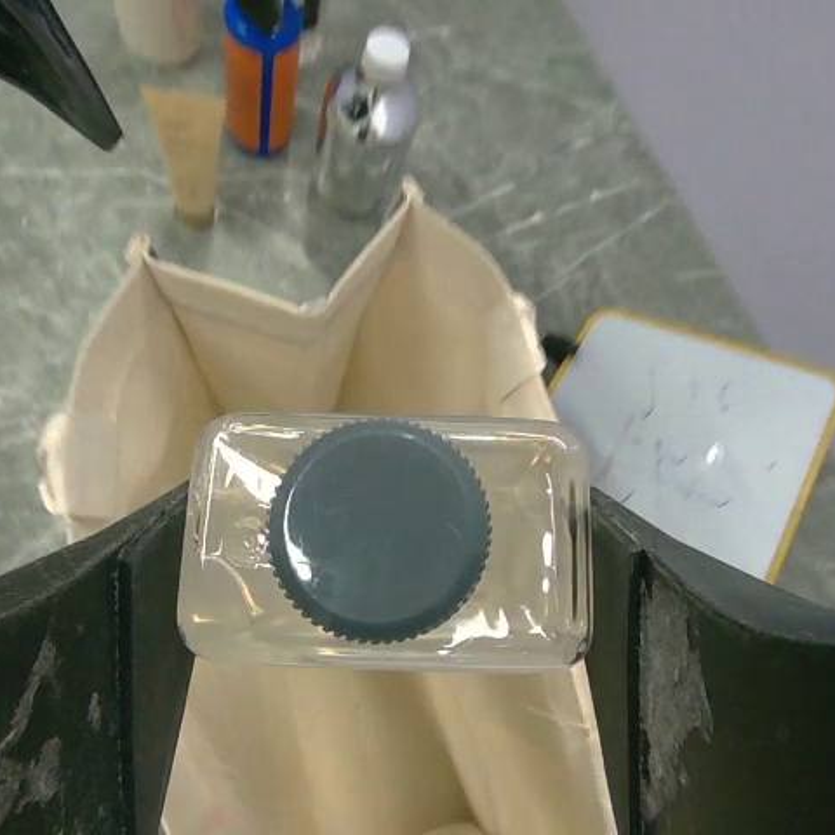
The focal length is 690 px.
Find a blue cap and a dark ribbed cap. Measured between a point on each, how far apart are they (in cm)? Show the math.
Blue cap: at (260, 37), depth ≈ 47.8 cm
Dark ribbed cap: at (383, 522), depth ≈ 10.9 cm
Gap in the image plane ≈ 30.2 cm
Depth gap = 47.8 - 10.9 = 36.9 cm
Distance = √(gap in the image plane² + depth gap²) = √(30.2² + 36.9²) = 47.7 cm
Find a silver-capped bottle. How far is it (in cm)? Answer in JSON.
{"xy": [366, 120], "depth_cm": 49.9}
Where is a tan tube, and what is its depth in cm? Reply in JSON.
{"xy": [188, 157], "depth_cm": 48.9}
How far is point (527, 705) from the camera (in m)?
0.333
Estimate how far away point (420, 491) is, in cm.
11.0
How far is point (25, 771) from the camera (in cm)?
7.1
